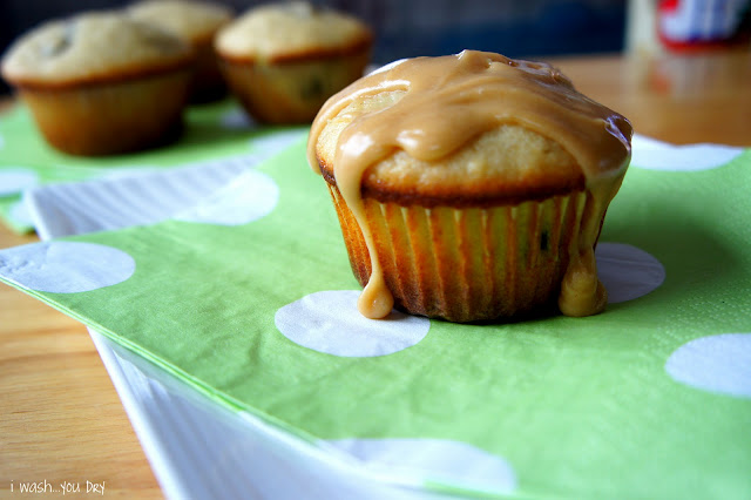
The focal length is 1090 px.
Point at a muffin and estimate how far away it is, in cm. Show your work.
Position in the image: (472, 187)
Edge pixels: (308, 147), (603, 217)
Apparent size = √((603 - 308)² + (217 - 147)²) = 303 px
Real size ≈ 7.1 cm
Depth = focal length · real size / apparent size = 1090 · 7.1 / 303 = 25.5 cm
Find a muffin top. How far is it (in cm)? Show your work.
Position in the image: (466, 133)
Edge pixels: (311, 130), (630, 135)
Apparent size = √((630 - 311)² + (135 - 130)²) = 319 px
Real size ≈ 7.3 cm
Depth = focal length · real size / apparent size = 1090 · 7.3 / 319 = 24.9 cm
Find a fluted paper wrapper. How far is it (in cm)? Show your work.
Position in the image: (467, 255)
Edge pixels: (347, 250), (568, 255)
Apparent size = √((568 - 347)² + (255 - 250)²) = 221 px
Real size ≈ 5.3 cm
Depth = focal length · real size / apparent size = 1090 · 5.3 / 221 = 26.1 cm
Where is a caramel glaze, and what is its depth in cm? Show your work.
Position in the image: (460, 121)
Edge pixels: (322, 109), (622, 175)
Apparent size = √((622 - 322)² + (175 - 109)²) = 307 px
Real size ≈ 7.1 cm
Depth = focal length · real size / apparent size = 1090 · 7.1 / 307 = 25.2 cm
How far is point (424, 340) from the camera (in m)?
0.252
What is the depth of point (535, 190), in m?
0.249
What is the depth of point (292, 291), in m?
0.277
